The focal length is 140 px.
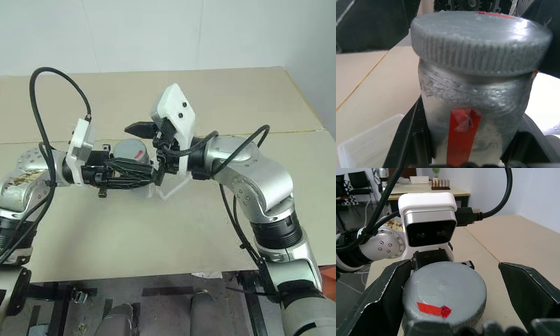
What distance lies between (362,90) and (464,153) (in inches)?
14.44

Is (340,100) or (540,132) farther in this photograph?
(340,100)

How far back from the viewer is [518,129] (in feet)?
0.204

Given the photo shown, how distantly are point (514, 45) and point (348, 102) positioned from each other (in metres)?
0.370

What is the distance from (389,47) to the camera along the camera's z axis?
2.89 inches

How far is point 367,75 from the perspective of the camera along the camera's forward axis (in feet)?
1.341

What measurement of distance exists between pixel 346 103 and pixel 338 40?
0.322 meters

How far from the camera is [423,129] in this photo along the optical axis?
6.0cm

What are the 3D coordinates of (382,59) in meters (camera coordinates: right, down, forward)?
(-0.238, -0.093, 0.499)

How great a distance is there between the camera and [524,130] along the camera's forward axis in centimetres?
6.1

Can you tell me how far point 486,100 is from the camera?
54mm

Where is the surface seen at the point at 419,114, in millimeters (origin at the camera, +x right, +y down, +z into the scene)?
(-14, 14, 67)

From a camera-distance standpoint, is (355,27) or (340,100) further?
(340,100)

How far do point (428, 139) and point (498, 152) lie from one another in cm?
3.3

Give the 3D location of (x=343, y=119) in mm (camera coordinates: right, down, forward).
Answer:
(-207, 69, 268)

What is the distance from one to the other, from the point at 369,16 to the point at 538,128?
0.097 m

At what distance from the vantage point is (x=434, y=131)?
0.062 m

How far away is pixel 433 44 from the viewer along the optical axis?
5.1cm

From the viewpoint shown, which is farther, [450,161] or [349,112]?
[349,112]

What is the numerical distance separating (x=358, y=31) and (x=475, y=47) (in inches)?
2.13

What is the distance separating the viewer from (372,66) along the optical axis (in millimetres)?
454
